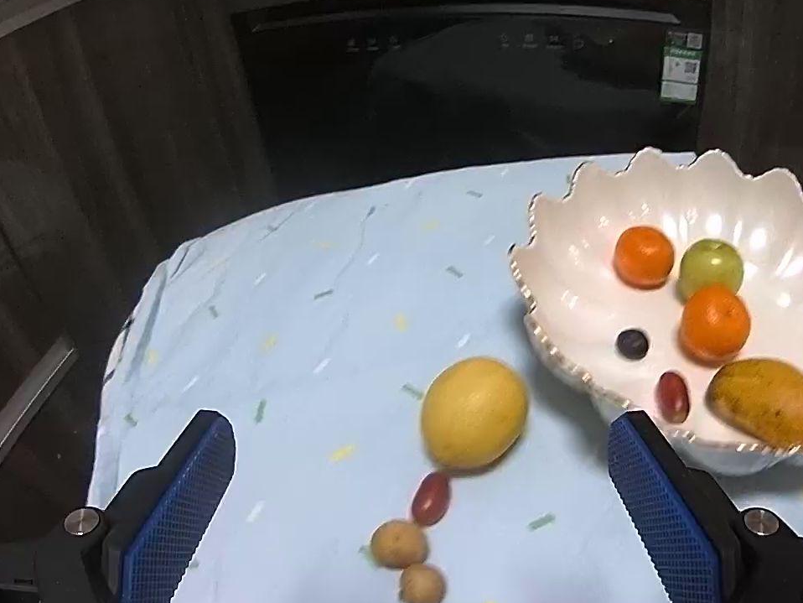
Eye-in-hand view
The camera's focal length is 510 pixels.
- Set the gripper width for the lemon: how wide is it?
[A] 29 millimeters [B] 54 millimeters
- [B] 54 millimeters
- depth of the lemon
[A] 53 millimeters [B] 246 millimeters [C] 114 millimeters
- [B] 246 millimeters
